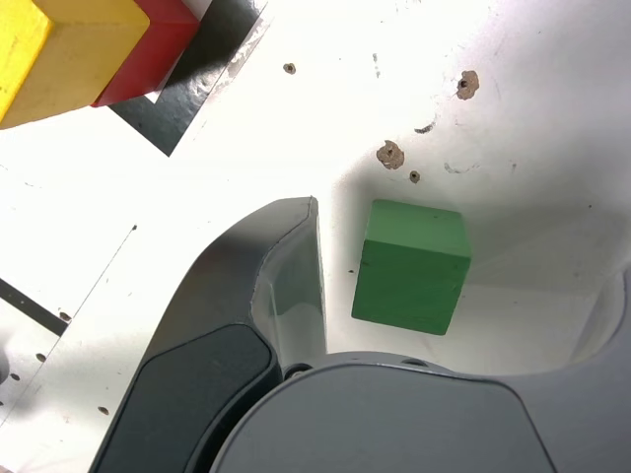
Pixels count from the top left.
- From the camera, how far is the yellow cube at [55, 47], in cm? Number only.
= 9.6
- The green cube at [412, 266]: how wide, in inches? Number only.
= 1.6
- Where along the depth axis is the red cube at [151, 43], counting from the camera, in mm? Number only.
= 135
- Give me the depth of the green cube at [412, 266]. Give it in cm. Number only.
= 14.7
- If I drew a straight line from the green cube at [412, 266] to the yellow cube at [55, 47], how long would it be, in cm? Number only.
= 12.9
